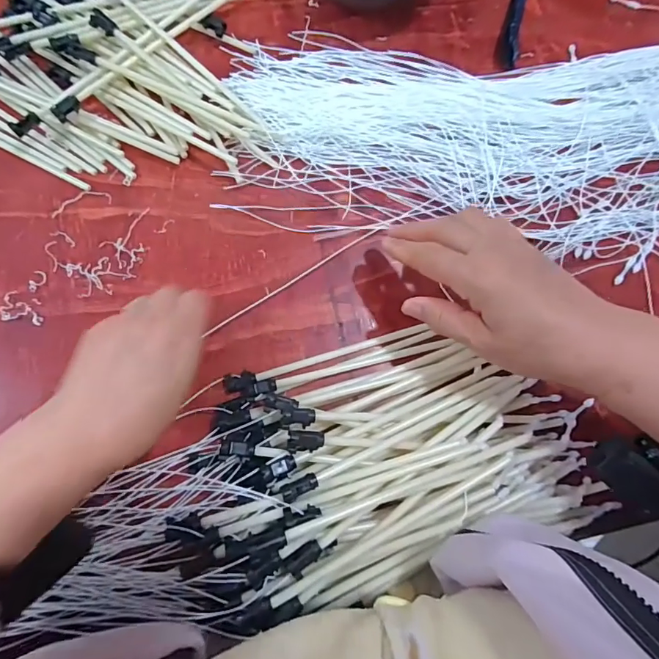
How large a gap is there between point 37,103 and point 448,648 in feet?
1.583

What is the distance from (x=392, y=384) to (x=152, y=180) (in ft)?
0.886

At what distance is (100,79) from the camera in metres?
0.345

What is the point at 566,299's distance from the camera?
0.255 metres

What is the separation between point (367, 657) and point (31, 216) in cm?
39.1

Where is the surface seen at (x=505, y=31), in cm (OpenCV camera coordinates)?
(17.4, -29.9, 42.8)

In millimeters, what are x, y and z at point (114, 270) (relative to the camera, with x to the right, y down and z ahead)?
(-180, -50, 344)

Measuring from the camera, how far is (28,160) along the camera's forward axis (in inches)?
13.75

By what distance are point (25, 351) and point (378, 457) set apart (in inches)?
11.10

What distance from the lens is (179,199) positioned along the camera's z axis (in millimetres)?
362

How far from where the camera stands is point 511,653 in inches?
8.18

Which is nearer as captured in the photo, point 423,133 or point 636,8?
point 423,133

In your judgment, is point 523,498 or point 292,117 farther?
point 292,117

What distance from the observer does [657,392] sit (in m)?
0.243

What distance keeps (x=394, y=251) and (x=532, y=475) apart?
0.627 ft

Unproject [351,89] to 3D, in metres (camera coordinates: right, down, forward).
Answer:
(0.019, -0.218, 0.381)

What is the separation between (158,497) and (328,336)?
0.175m

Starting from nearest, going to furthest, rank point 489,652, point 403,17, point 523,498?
point 489,652 → point 523,498 → point 403,17

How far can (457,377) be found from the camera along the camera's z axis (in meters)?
0.340

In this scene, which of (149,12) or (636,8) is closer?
(149,12)

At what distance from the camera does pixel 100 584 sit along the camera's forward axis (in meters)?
0.293

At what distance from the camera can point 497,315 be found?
0.261 m

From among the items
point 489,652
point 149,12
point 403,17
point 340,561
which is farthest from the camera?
point 403,17
